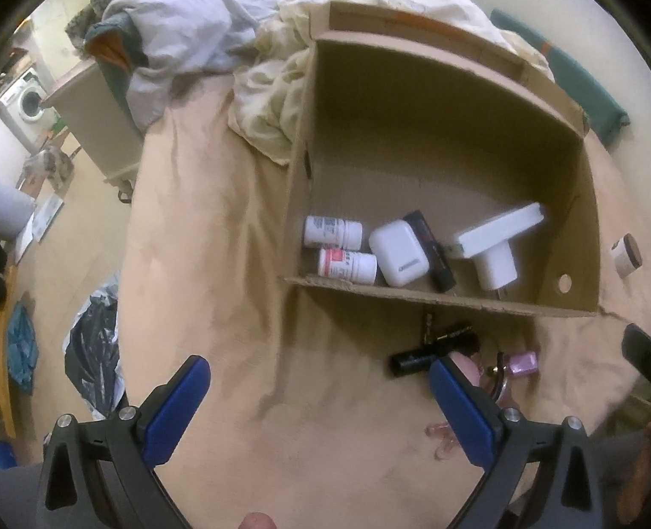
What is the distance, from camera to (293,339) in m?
0.21

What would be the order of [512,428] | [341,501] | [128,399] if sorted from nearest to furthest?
1. [512,428]
2. [341,501]
3. [128,399]

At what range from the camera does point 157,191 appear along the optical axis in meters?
0.26

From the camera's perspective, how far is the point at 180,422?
2.77 inches

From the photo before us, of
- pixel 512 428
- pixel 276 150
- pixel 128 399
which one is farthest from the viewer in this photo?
pixel 276 150

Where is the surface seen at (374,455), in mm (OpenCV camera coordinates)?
(42, 155, 172)

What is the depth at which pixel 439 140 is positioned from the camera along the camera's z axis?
252 millimetres

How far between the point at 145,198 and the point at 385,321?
307 millimetres

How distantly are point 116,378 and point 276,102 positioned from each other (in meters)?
0.63

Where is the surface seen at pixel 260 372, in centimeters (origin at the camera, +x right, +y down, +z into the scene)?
(-5.3, 8.6, 19.5)

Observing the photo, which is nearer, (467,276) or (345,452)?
(345,452)

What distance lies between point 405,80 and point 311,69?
3.45 inches

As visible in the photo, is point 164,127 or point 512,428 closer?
point 512,428

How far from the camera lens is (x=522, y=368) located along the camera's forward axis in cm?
19.5

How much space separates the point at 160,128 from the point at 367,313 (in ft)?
1.31

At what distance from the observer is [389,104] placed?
219mm

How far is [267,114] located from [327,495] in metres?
0.39

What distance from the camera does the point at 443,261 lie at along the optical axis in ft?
0.77

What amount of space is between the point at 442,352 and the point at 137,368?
283 millimetres

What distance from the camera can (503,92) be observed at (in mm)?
152

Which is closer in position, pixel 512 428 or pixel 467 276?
pixel 512 428

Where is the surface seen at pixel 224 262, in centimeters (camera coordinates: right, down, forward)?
(-9.3, -0.2, 22.9)

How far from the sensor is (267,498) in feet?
0.49
